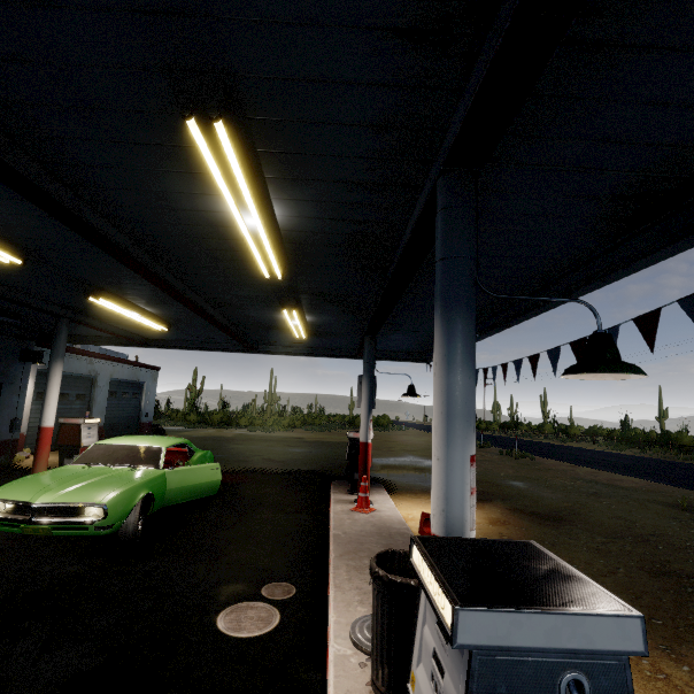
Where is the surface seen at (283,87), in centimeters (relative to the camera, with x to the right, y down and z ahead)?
(-40, -160, 231)

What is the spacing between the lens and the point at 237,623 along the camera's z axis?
3877 mm

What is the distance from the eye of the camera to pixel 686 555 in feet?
20.0

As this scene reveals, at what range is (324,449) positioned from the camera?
2054cm

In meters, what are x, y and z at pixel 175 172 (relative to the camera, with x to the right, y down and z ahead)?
(-1.50, -1.51, 3.21)

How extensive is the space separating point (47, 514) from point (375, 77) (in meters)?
6.66

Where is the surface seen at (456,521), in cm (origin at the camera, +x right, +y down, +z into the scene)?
(69, 109, 229)

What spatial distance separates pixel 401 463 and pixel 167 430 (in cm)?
2429

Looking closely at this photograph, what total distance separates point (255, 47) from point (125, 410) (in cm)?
2197

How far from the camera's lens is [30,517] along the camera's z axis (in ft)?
16.2

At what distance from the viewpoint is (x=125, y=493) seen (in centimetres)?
559

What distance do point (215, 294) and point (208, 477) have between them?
3.88 metres

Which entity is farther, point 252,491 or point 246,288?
point 252,491

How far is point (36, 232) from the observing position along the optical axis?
453cm

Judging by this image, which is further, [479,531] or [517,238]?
[479,531]

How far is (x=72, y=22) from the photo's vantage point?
6.44 ft

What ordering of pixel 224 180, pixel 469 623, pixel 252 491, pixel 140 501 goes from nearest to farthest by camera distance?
1. pixel 469 623
2. pixel 224 180
3. pixel 140 501
4. pixel 252 491

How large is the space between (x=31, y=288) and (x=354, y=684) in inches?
329

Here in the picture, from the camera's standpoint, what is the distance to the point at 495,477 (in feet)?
43.6

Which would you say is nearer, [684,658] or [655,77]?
[655,77]

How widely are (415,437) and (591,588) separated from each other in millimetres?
35216

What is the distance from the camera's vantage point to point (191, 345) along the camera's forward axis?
488 inches

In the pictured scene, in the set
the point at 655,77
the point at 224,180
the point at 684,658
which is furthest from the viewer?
the point at 684,658
